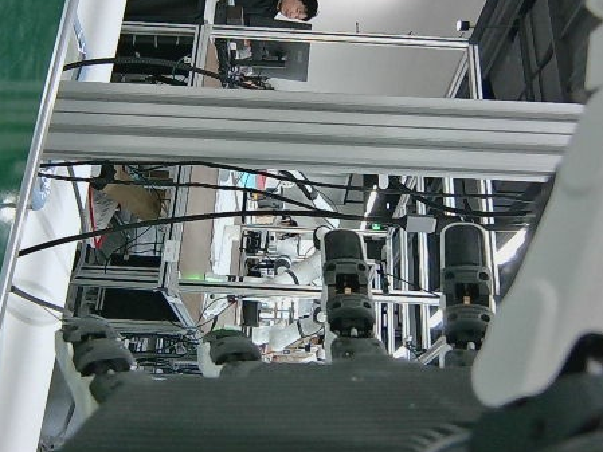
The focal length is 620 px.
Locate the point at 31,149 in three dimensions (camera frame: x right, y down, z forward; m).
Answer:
(-0.137, -0.039, 0.312)

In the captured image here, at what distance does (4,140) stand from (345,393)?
231 millimetres

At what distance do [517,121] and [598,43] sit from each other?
1.413 feet

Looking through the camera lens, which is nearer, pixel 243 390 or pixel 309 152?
pixel 243 390

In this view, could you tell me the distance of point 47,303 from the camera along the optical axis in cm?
98.6

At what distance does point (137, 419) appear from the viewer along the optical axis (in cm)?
10.5

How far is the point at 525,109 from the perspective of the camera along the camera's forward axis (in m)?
0.525

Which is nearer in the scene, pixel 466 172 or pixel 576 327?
pixel 576 327

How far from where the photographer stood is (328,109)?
0.512 m

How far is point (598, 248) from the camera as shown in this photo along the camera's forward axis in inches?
3.82

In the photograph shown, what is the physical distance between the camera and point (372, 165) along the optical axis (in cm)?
50.8

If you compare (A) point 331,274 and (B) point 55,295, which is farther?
(B) point 55,295

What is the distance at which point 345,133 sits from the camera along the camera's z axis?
502mm

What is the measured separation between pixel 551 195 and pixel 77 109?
1.510 feet

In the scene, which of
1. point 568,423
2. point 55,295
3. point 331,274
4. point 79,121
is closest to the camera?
point 568,423

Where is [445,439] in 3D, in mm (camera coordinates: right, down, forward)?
(23, 34, 102)

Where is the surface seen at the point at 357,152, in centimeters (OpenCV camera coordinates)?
(4.6, -6.0, 50.4)

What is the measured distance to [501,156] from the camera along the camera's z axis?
51.7cm

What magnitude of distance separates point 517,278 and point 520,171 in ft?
1.444

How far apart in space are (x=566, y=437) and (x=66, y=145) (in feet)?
1.558

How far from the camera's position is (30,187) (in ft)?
1.030

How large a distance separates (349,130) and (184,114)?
134mm

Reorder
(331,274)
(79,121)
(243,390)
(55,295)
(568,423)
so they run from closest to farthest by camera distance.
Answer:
1. (568,423)
2. (243,390)
3. (331,274)
4. (79,121)
5. (55,295)
